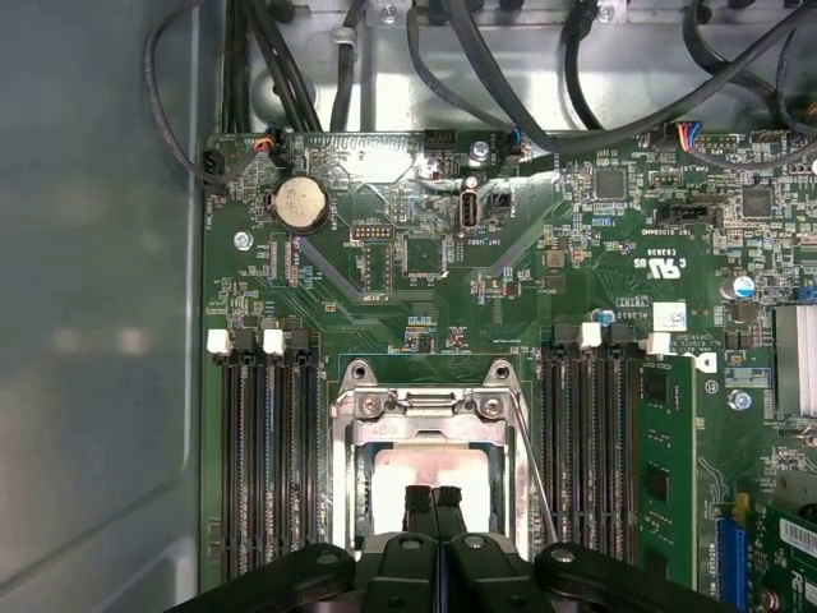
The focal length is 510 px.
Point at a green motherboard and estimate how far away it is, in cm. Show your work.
Pixel: (438, 271)
Edges: (203, 360), (775, 374)
Span in the image = sqrt((775 - 203)**2 + (374 - 360)**2) = 572 px
True span ~ 22.4 cm
Depth = focal length * true span / span in the image = 510 * 22.4 / 572 = 20.0 cm
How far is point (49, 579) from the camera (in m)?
0.121
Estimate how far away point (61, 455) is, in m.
0.125
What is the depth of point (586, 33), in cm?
21.1
